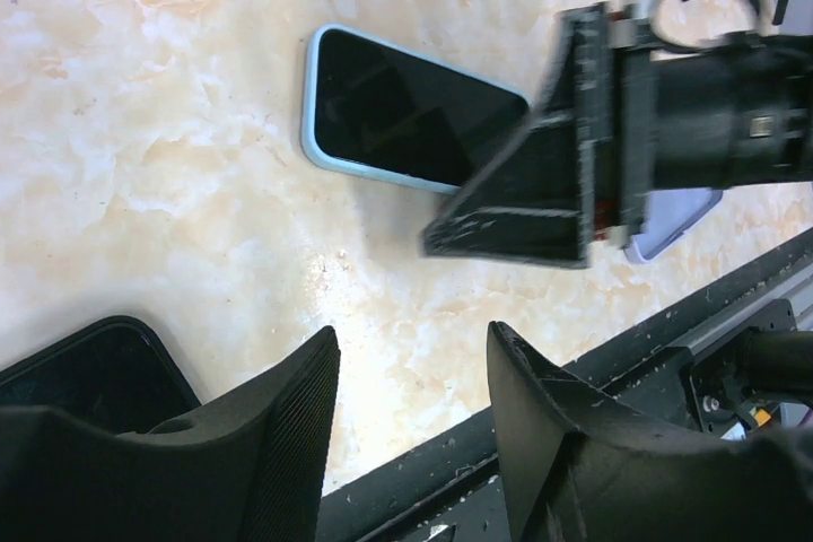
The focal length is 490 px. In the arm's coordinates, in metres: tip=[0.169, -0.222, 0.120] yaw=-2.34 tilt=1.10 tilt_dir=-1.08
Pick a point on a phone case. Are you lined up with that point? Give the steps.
Phone case: pixel (321, 158)
Spot straight below the gripper: (300, 336)
Error right in the image ≈ 0.003 m
Error up in the image ≈ 0.088 m
Image right, in the arm's axes = (cos(yaw), sin(yaw)) = (cos(-2.34), sin(-2.34)) = (-0.696, -0.718)
Image up, in the arm's axes = (-sin(yaw), cos(yaw)) = (0.718, -0.696)
Move = error right * image right + error up * image up = 0.003 * (-0.696, -0.718) + 0.088 * (0.718, -0.696) = (0.061, -0.063) m
New position = tip + move = (0.169, -0.222) + (0.061, -0.063) = (0.230, -0.285) m
Length of the move = sqrt(0.061^2 + (-0.063)^2) = 0.088 m
Lined up (within 0.02 m)? 0.088 >= 0.02, so no
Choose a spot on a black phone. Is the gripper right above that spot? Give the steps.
Black phone: pixel (105, 375)
Spot straight below the gripper: (300, 336)
Error right in the image ≈ -0.081 m
Error up in the image ≈ -0.016 m
Image right, in the arm's axes = (cos(yaw), sin(yaw)) = (cos(-2.34), sin(-2.34)) = (-0.696, -0.718)
Image up, in the arm's axes = (-sin(yaw), cos(yaw)) = (0.718, -0.696)
Move = error right * image right + error up * image up = -0.081 * (-0.696, -0.718) + (-0.016) * (0.718, -0.696) = (0.045, 0.069) m
New position = tip + move = (0.169, -0.222) + (0.045, 0.069) = (0.214, -0.153) m
Length of the move = sqrt(0.045^2 + 0.069^2) = 0.082 m
Lined up (within 0.02 m)? 0.082 >= 0.02, so no
